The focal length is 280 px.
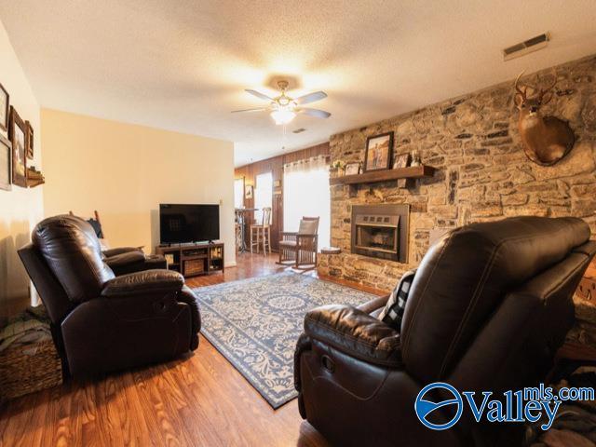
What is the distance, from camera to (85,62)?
96.9 inches

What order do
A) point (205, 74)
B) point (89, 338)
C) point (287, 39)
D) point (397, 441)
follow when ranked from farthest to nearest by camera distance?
point (205, 74) > point (287, 39) > point (89, 338) > point (397, 441)

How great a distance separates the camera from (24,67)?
2.53 meters

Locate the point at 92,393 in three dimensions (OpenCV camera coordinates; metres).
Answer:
(-1.24, 1.02, 1.67)

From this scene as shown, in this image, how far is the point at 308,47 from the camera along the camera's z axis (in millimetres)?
2254

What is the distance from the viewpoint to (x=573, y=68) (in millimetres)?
2512

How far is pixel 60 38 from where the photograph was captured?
2121mm

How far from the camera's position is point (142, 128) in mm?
4293

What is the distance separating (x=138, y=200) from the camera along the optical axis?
4.32 meters

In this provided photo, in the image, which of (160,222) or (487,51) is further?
(160,222)

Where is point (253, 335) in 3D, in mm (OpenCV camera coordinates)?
(-387, 983, 2434)

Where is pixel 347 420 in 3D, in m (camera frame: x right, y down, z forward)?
(0.20, 0.81, 1.14)

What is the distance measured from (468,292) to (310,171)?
5.24 meters

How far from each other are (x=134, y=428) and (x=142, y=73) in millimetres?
2839

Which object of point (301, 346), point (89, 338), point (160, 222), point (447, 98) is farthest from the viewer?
point (160, 222)

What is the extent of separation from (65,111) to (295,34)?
346 centimetres

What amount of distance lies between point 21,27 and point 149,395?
106 inches

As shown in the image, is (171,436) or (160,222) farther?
(160,222)

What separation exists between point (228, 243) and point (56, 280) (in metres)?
3.66

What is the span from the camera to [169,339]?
1.96 meters

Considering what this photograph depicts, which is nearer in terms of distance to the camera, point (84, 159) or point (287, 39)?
point (287, 39)

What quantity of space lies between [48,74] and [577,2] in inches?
168

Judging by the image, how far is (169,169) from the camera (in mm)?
4582
